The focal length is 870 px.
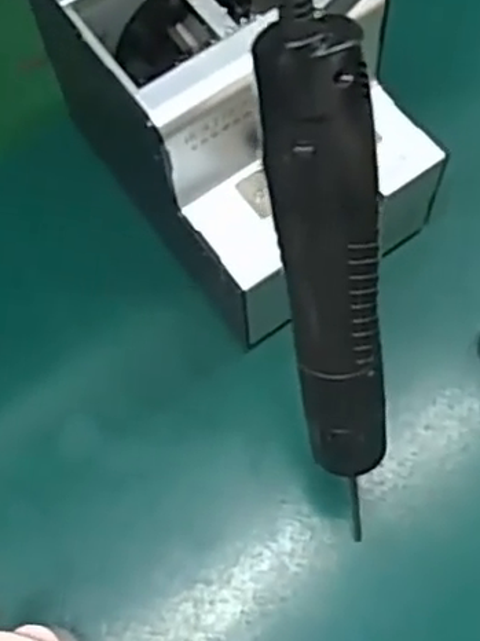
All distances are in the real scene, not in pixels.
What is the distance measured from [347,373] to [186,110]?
5.09 inches

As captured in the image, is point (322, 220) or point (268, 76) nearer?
point (268, 76)

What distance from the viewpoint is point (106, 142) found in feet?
1.645

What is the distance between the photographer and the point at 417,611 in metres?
0.483

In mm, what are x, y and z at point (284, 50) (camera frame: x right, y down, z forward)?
(14, -85, 268)

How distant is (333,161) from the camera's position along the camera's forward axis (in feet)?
0.946

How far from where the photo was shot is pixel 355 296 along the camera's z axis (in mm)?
325

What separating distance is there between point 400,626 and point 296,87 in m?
0.319

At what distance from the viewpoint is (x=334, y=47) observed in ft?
0.873

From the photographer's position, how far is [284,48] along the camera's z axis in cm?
26.7

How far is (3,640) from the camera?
37.4 cm

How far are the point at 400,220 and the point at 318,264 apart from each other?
15.4cm

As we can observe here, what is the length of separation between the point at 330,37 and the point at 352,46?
0.010 m

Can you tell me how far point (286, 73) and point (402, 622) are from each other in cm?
32.3

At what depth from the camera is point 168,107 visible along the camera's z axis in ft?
1.194

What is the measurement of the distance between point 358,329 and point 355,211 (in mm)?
52

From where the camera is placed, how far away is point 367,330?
13.39 inches

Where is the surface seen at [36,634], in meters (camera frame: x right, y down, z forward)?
(-0.088, 0.134, 0.387)

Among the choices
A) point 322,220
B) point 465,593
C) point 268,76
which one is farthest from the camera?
point 465,593

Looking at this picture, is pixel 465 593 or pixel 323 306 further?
pixel 465 593

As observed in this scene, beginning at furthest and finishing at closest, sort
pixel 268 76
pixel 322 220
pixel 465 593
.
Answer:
pixel 465 593, pixel 322 220, pixel 268 76

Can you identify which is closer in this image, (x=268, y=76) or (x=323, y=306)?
(x=268, y=76)

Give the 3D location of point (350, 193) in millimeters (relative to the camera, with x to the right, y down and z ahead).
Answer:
(38, -44, 299)
